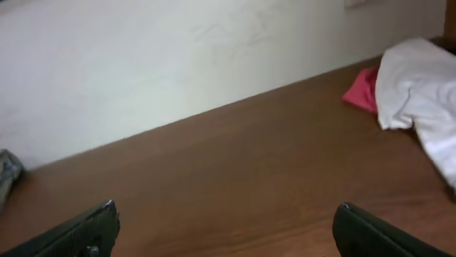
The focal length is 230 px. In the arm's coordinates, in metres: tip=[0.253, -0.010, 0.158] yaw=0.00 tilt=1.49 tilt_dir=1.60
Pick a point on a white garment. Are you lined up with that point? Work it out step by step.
White garment: at (415, 89)
Going straight down, the gripper lands: below the picture
Offset right in the picture ≈ 0.267 m
Offset up in the picture ≈ 0.285 m
Picture right, in the arm's axes = (cos(yaw), sin(yaw)) = (cos(0.00), sin(0.00)) = (1.000, 0.000)
Picture up, in the arm's axes = (-sin(yaw), cos(yaw)) = (0.000, 1.000)
Move = offset right · picture right + offset up · picture up = 0.267 · (1.000, 0.000) + 0.285 · (0.000, 1.000) = (0.267, 0.285) m
New position = tip + move = (0.253, -0.010) + (0.267, 0.285) = (0.520, 0.275) m
Distance to move = √(0.267² + 0.285²) = 0.391 m
Lined up (within 0.02 m)? 0.391 ≥ 0.02, so no
